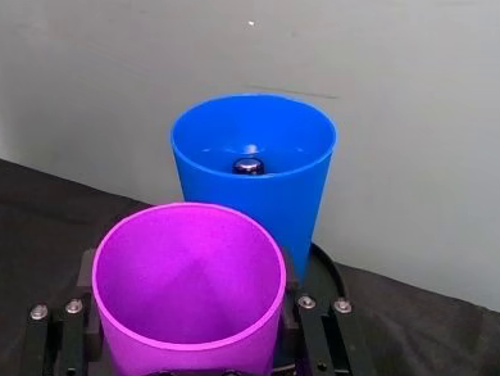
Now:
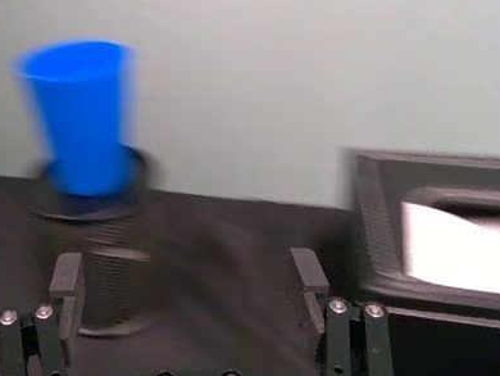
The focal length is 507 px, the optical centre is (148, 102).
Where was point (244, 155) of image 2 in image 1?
[421, 178]
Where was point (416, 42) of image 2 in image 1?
out of view
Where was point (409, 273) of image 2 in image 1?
out of view
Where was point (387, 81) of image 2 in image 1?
out of view
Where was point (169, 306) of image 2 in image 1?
out of view
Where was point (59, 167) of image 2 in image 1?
hidden
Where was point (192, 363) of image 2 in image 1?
out of view
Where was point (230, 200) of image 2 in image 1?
[425, 297]
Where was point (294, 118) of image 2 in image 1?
out of view
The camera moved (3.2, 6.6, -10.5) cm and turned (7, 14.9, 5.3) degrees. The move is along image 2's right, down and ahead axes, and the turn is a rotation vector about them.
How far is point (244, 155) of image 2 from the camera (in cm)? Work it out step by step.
Same point in image 1: (421, 178)
Lens distortion: small
With the camera's turn undone = (421, 178) rotated by (-7, -14.9, -5.3) degrees = (281, 214)
Parallax in y = 214 - 155 = 59 px
Pixels from centre = 214 - 102 = 112 px
Depth = (focal length * move down - pixels from centre * move ahead) / parallax = (507 * 6.6 - 112 * (-10.5)) / 59 = (3346.2 - (-1176)) / 59 = 4522.2 / 59 = 76.6 cm
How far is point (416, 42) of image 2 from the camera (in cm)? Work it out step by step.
Same point in image 1: out of view, so can't triangulate
Estimated depth: about 63.7 cm
